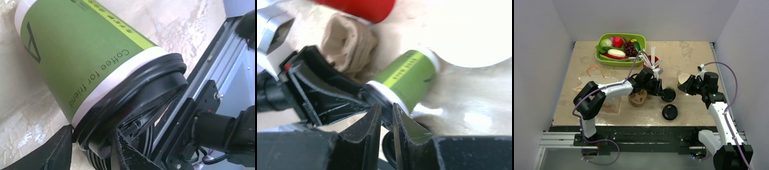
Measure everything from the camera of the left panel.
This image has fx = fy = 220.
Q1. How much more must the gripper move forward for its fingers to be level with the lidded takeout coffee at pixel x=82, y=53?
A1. 2.5 centimeters

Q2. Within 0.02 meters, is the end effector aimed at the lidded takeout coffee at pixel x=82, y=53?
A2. No

